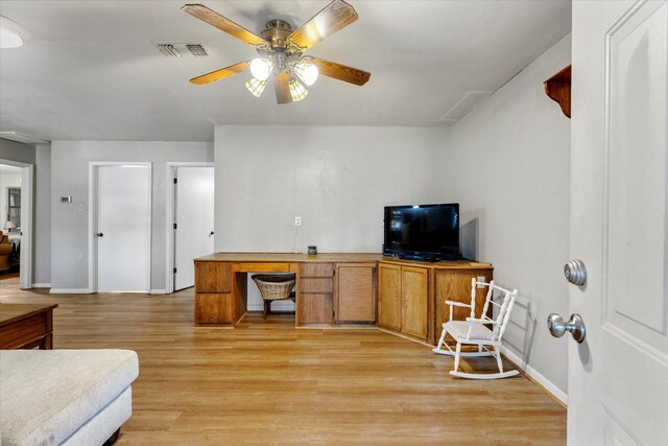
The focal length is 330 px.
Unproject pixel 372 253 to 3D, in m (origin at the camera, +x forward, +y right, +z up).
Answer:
(4.37, 0.50, -0.40)

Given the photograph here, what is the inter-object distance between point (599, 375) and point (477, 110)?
3.32 meters

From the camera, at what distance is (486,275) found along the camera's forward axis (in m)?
3.16

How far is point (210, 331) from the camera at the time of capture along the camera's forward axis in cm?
358

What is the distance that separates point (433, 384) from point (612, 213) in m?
2.12

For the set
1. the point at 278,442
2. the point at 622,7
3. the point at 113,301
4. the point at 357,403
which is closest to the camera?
the point at 622,7

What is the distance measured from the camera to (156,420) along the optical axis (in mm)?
2021

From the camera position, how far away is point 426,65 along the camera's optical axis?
2.65m

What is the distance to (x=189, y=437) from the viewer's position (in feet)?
6.13

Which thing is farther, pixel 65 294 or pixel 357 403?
pixel 65 294

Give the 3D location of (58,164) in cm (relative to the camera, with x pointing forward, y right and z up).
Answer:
(537, -448, 95)

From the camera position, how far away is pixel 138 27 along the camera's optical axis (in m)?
2.15

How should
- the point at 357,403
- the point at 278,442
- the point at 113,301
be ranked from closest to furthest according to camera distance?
1. the point at 278,442
2. the point at 357,403
3. the point at 113,301

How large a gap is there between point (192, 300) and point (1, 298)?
2843mm

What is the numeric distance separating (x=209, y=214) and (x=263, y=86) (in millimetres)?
3987

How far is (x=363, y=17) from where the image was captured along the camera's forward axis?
2.02 metres

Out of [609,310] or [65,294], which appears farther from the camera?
[65,294]

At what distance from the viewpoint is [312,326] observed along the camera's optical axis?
3.71m

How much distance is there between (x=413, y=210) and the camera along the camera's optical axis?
363 cm

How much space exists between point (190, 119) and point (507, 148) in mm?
3604

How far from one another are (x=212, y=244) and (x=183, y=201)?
0.94 m

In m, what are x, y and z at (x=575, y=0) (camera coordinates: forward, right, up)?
(0.87, 0.64, 0.59)

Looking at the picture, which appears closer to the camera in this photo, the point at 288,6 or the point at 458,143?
the point at 288,6
